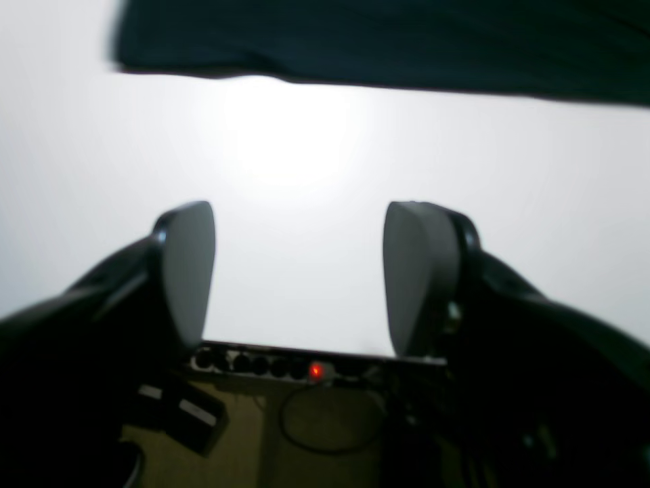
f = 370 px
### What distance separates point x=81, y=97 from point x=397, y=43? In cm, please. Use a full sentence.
From point x=81, y=97 to point x=397, y=43 it is 16.3 cm.

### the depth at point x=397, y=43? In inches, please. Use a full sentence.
The camera sees point x=397, y=43 at a depth of 7.4 in.

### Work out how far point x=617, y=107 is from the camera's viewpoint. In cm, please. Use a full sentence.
The camera is separated from point x=617, y=107 by 18.2 cm.

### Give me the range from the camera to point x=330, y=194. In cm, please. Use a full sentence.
The estimated depth of point x=330, y=194 from the camera is 17.0 cm.

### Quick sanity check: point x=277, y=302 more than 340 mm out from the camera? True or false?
False.

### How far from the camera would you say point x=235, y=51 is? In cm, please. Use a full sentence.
The camera sees point x=235, y=51 at a depth of 18.6 cm.

